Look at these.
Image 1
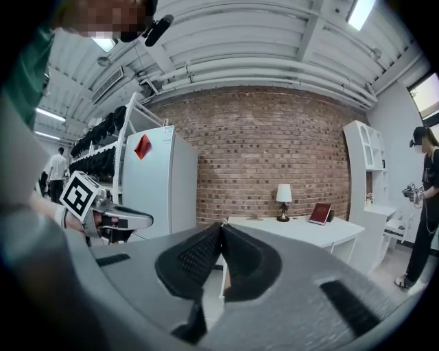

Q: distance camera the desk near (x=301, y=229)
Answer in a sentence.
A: It's roughly 67.0 centimeters from the lens.
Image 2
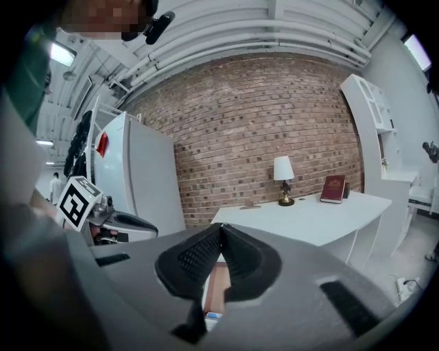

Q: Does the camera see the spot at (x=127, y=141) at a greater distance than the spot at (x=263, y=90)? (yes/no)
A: no
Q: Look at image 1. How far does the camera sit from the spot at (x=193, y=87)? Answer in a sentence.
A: I'd say 137.3 centimeters.
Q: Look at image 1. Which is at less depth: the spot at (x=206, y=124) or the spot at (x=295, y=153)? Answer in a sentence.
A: The spot at (x=295, y=153) is closer.
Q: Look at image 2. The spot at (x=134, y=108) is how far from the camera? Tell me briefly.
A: Estimated at 120.3 centimeters.
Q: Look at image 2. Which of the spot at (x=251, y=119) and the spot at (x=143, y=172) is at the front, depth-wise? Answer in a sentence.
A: The spot at (x=143, y=172) is closer to the camera.
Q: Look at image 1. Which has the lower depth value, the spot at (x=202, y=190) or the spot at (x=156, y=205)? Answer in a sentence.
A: The spot at (x=156, y=205) is the nearer one.
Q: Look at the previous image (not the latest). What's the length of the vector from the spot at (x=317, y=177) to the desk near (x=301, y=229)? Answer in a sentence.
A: That's roughly 71.8 centimeters.
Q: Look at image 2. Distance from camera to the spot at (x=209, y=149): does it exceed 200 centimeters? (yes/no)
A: no
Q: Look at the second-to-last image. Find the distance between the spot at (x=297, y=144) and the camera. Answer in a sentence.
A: The spot at (x=297, y=144) sits about 106.6 centimeters away.
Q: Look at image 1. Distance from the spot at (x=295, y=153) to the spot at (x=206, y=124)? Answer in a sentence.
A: That's roughly 116.9 centimeters.
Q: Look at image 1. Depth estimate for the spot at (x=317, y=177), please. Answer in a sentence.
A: The spot at (x=317, y=177) sits about 98.6 centimeters away.
